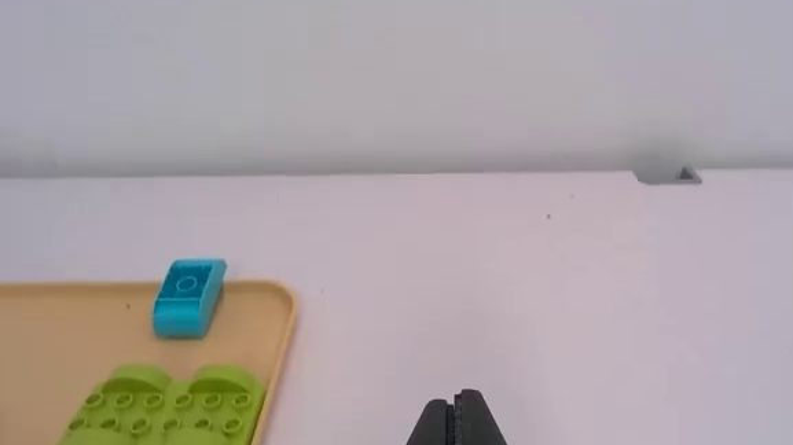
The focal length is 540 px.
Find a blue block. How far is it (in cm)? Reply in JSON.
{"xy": [194, 280], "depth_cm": 36.6}
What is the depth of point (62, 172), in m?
0.573
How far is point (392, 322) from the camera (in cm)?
37.9
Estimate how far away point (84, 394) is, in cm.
31.9
